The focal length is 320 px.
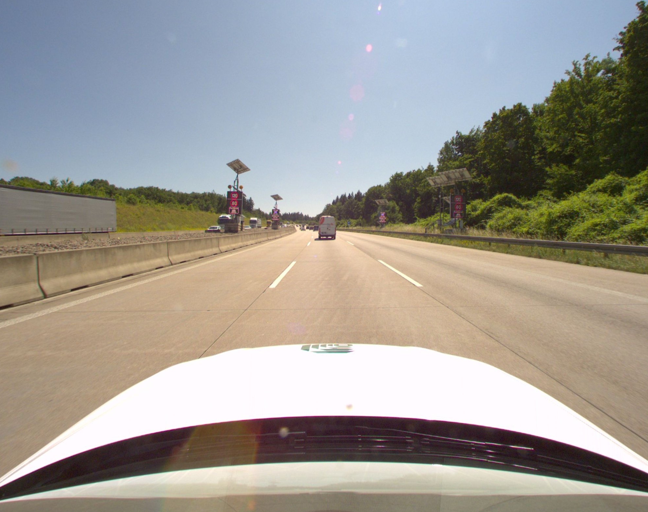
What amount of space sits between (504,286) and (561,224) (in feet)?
47.5

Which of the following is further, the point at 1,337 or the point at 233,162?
the point at 233,162

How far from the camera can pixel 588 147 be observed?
33.8 m

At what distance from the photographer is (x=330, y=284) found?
27.6 feet

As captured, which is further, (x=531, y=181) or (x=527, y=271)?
(x=531, y=181)

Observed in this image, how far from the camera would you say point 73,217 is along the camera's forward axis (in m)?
23.6

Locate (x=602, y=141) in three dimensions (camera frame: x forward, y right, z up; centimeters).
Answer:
(2784, 2510, 1026)

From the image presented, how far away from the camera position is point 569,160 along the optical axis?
39.9m

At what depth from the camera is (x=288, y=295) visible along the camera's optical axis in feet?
24.0

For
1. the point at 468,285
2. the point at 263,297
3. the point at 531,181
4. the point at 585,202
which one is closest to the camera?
the point at 263,297

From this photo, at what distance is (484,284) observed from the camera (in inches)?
317

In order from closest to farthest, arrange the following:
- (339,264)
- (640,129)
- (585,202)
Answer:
(339,264), (585,202), (640,129)

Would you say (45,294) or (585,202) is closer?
(45,294)

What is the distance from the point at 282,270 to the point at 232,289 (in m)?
3.31

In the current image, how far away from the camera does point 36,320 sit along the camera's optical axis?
5.60 meters

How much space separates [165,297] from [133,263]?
4.63 metres

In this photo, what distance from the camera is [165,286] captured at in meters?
8.65

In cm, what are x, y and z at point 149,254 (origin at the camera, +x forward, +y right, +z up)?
(1188, -655, 11)

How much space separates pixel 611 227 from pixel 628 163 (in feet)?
47.3

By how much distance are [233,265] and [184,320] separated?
25.8 feet

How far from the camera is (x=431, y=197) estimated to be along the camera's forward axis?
7297 centimetres

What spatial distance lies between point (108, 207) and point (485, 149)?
50463 millimetres

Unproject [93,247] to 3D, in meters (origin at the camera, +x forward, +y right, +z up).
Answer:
(10.37, -7.56, 0.30)
